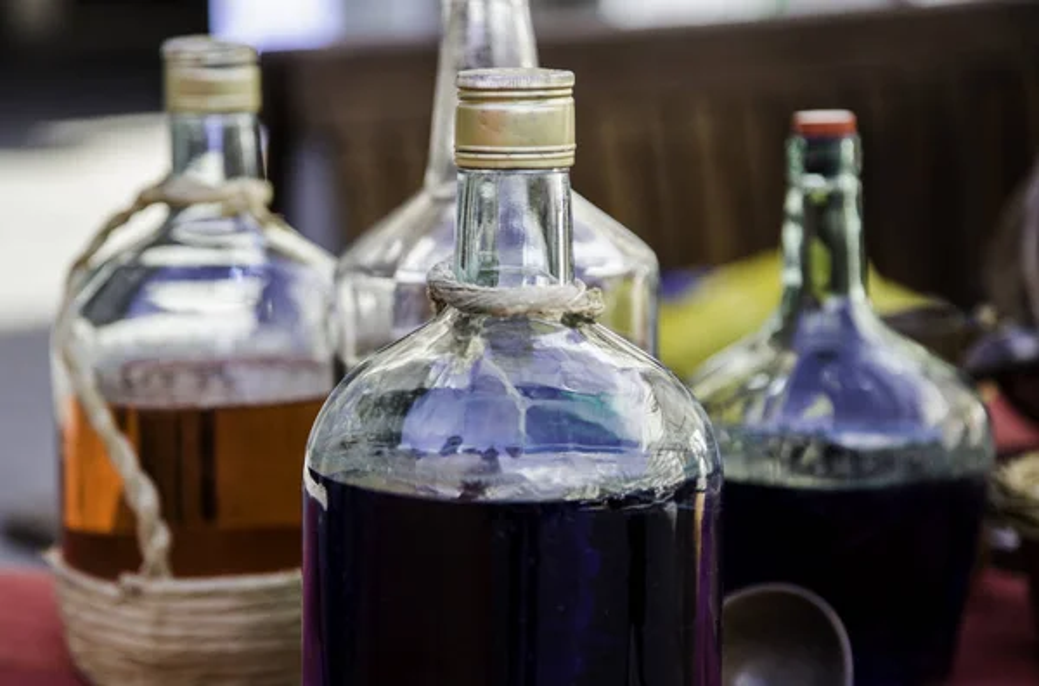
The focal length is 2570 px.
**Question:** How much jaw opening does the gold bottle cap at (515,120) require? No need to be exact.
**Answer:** about 3 cm

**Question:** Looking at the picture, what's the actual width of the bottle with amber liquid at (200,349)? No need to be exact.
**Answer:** about 10 cm

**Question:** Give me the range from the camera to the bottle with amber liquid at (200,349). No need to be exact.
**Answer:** about 89 cm

